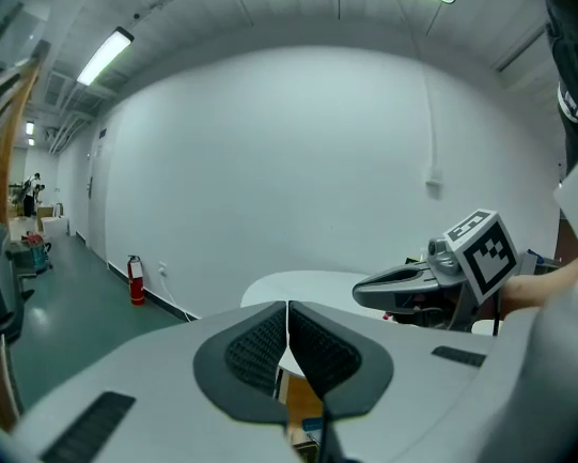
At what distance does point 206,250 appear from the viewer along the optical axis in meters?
1.017

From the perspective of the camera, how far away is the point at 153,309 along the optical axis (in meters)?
1.158

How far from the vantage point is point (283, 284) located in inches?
24.31

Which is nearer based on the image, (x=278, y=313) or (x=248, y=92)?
(x=278, y=313)

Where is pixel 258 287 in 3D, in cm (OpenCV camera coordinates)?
(-11.2, 20.3, 56.9)

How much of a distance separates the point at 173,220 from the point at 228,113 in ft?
2.830

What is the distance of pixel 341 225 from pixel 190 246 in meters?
1.006

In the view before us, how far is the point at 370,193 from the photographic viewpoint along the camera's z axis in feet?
2.584

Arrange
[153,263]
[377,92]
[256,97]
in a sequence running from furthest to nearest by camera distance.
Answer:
[153,263] > [256,97] > [377,92]

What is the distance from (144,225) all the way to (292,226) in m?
1.309

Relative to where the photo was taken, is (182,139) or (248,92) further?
(182,139)

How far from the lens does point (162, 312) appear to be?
3.831 feet

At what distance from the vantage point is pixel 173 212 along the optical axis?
3.439ft

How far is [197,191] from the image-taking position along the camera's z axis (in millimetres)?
986

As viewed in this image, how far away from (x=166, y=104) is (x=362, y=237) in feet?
6.249

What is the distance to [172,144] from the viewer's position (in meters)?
0.999

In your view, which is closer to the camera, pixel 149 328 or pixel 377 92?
pixel 377 92

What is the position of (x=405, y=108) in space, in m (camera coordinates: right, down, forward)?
(0.691, -0.708, 0.678)

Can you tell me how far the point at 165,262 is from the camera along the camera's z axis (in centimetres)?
112.0

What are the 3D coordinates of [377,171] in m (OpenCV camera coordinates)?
(0.473, -0.313, 0.766)

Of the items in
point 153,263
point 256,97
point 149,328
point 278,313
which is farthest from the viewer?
point 153,263

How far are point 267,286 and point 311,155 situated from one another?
69.0cm

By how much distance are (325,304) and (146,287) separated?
5.480ft
